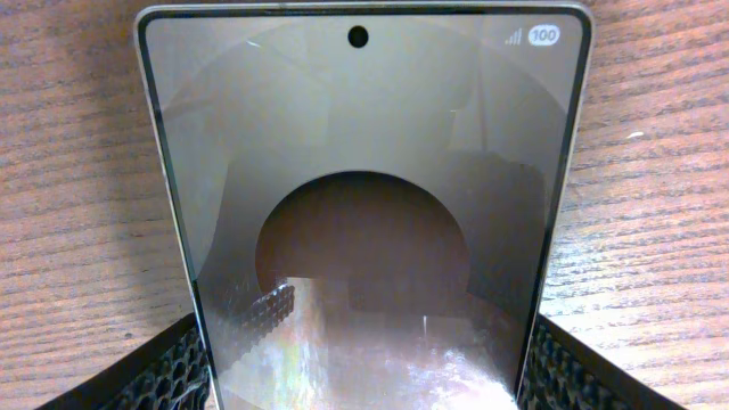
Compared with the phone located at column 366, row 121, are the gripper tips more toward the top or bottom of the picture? bottom
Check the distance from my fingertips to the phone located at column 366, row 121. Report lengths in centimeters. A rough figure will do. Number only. 6
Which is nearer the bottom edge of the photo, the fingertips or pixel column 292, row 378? pixel column 292, row 378
